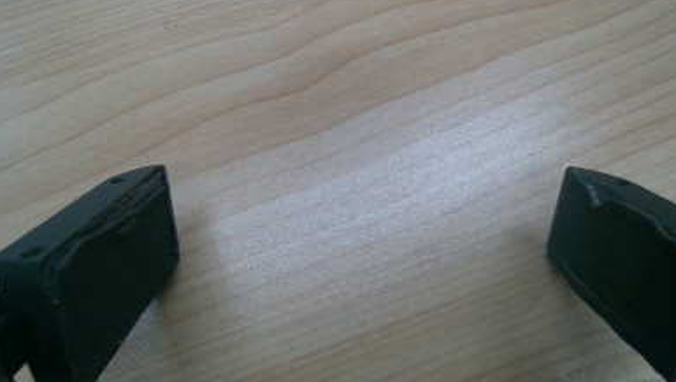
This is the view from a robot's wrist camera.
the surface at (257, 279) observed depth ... 9.4 cm
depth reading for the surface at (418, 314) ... 9.2 cm
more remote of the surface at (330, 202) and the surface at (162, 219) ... the surface at (330, 202)
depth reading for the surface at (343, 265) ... 9.6 cm
